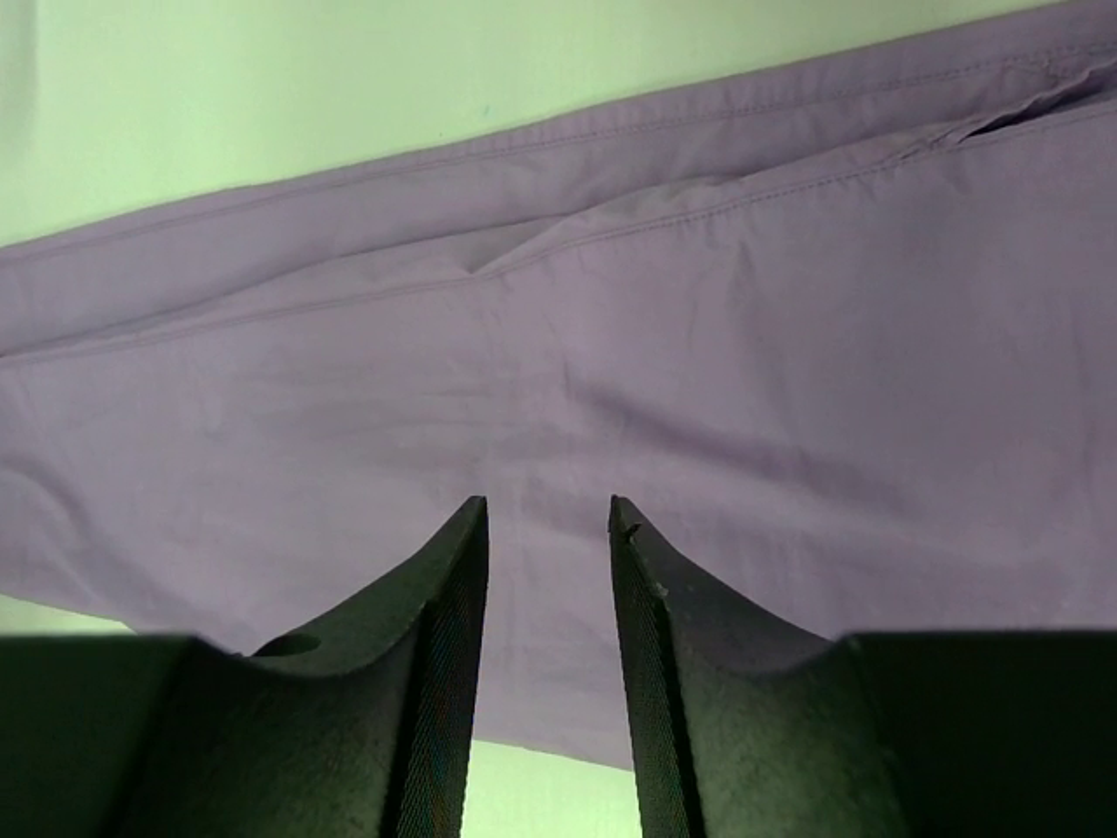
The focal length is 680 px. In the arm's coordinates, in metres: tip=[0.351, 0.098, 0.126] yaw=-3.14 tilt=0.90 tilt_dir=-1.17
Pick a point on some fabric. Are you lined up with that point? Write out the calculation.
Fabric: at (793, 306)
Going straight down, the gripper lands at: (674, 465)
Offset right in the picture ≈ 0.039 m
Offset up in the picture ≈ 0.053 m
Picture right, in the arm's axes = (cos(yaw), sin(yaw)) = (cos(-3.14), sin(-3.14)) = (-1.000, -0.002)
Picture up, in the arm's axes = (-sin(yaw), cos(yaw)) = (0.002, -1.000)
Move = offset right × picture right + offset up × picture up = 0.039 × (-1.000, -0.002) + 0.053 × (0.002, -1.000) = (-0.039, -0.053) m
Goal = tip + move = (0.351, 0.098) + (-0.039, -0.053) = (0.312, 0.045) m
Length of the move = √((-0.039)² + (-0.053)²) = 0.066 m
Lined up (within 0.02 m)? 0.066 ≥ 0.02, so no
